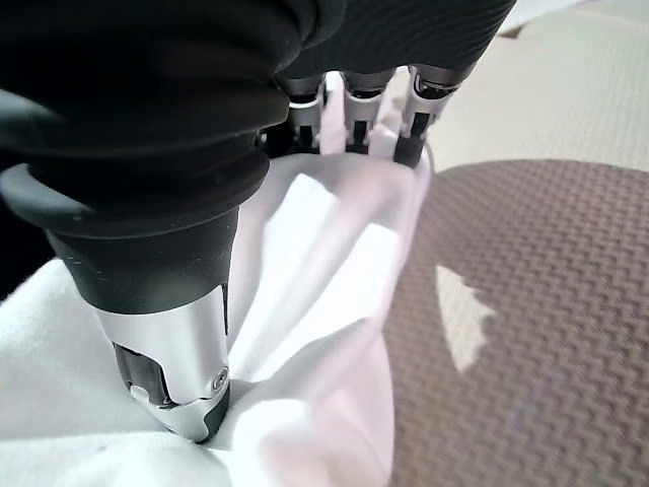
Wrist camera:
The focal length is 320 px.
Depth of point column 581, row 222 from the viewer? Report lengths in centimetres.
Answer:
13 centimetres
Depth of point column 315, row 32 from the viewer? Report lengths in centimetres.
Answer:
6 centimetres
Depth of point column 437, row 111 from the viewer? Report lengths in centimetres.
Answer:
13 centimetres
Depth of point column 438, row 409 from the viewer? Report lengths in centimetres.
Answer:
10 centimetres
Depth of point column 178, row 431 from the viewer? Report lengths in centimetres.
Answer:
8 centimetres
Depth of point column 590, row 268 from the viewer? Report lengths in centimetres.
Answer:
12 centimetres
